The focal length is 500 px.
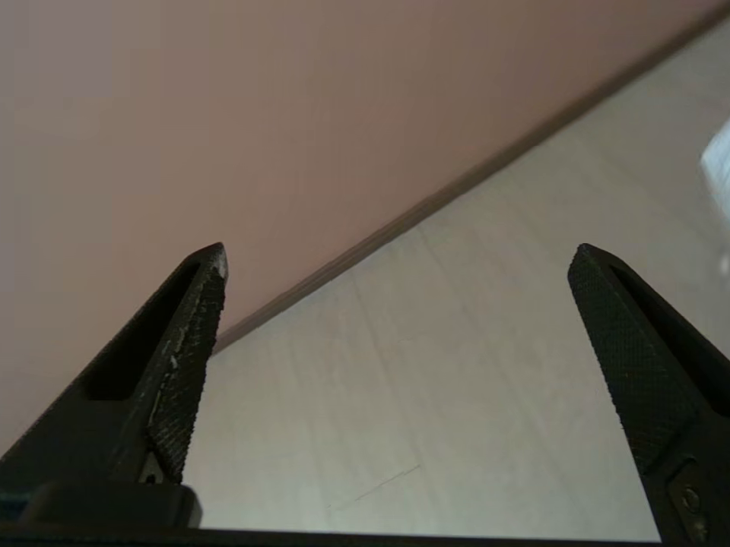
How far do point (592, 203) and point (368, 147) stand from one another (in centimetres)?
44.0

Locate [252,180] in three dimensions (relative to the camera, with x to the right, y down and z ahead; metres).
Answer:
(-0.210, -0.177, 0.935)

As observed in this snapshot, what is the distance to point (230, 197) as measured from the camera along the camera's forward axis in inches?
37.13

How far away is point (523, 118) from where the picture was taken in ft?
3.408

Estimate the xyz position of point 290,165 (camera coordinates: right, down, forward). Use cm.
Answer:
(-14.0, -20.7, 94.1)

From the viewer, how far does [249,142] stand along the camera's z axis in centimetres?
88.0

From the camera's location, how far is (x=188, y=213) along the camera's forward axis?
0.935m

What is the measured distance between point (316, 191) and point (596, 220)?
0.535 meters

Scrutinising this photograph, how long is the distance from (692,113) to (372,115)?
59.8 cm

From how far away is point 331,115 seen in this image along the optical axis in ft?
2.957

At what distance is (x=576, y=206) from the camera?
0.946 meters

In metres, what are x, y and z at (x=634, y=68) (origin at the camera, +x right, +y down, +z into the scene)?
(0.560, -0.425, 1.024)

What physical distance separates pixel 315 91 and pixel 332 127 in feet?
0.254

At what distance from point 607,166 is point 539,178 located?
0.127 meters

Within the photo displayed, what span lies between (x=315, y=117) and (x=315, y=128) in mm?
21

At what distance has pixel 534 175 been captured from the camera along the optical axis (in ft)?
3.401

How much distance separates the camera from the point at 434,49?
886 mm

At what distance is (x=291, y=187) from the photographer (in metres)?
0.974
